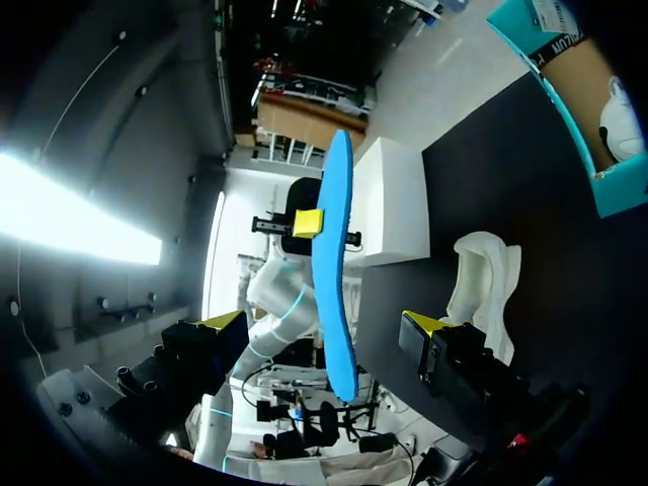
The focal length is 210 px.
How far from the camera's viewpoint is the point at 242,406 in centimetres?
366.8

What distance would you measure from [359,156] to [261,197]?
2676mm

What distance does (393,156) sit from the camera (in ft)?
1.63

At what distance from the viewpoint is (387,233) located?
0.45 metres

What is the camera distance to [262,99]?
8.846 feet

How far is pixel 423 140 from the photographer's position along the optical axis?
1683 millimetres

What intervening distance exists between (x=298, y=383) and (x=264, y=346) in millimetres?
1980

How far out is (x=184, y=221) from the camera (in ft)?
14.22

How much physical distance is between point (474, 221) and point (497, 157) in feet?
0.46

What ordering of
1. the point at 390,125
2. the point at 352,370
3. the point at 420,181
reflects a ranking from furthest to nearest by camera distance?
the point at 390,125 → the point at 420,181 → the point at 352,370

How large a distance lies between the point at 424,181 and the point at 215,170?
5.39m

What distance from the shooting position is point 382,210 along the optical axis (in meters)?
0.46

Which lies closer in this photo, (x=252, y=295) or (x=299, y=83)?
(x=252, y=295)

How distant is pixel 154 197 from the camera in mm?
2832

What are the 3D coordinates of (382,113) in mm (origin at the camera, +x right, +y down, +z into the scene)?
(794, -1754, 2573)

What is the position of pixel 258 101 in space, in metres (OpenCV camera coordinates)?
(-1.030, -2.114, 2.704)

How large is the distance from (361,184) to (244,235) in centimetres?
456.2

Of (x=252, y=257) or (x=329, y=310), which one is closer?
(x=329, y=310)

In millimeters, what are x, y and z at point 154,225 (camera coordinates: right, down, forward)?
(-3125, -249, 2999)

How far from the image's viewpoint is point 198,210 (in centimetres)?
449.1

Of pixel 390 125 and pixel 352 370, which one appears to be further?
pixel 390 125

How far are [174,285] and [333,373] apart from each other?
5262 millimetres

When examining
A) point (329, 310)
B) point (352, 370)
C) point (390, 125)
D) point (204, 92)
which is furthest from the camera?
point (204, 92)
